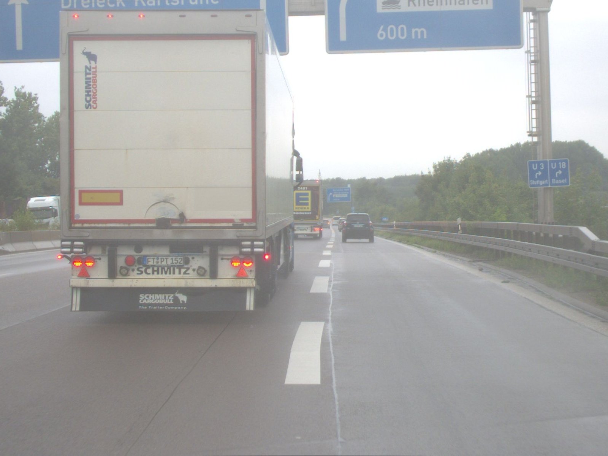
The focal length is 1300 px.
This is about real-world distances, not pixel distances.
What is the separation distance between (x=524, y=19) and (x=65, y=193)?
2647cm

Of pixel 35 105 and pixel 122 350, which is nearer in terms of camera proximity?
pixel 122 350

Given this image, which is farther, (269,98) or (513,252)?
(513,252)

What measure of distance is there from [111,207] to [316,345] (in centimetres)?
293

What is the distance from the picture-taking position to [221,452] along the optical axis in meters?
8.05

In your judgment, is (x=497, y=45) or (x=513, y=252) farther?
(x=497, y=45)

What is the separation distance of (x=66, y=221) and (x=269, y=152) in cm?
253

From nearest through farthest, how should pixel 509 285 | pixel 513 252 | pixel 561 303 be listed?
pixel 561 303
pixel 509 285
pixel 513 252

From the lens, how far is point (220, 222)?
15447 millimetres

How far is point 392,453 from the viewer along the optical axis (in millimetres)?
8134

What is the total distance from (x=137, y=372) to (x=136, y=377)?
1.19 ft

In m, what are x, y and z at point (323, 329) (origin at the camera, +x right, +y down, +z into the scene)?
(0.24, 1.24, 16.06)

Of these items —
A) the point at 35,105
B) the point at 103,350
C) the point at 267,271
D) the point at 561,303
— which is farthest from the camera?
the point at 561,303

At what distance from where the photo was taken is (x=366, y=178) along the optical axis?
1546cm

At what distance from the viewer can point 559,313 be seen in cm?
1951

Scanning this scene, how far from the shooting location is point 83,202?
15.4 m

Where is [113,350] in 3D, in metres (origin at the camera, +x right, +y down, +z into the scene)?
(-1.98, 1.26, 13.53)

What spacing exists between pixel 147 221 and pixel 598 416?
24.2 feet

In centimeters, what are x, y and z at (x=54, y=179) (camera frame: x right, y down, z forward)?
(-294, -57, 1540)

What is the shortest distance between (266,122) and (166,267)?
2075 millimetres

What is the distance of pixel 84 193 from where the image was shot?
50.7 ft

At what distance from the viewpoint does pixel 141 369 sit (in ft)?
39.9

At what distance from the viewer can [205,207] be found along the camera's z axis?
15.4 meters
